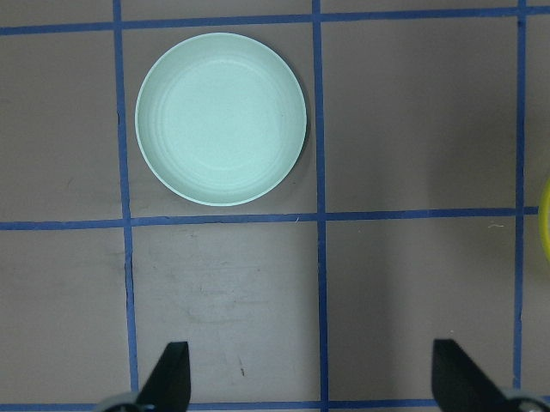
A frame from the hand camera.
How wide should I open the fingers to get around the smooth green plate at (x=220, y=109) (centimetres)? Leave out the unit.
20.0
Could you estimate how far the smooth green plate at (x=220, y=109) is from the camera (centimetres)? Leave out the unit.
48.4
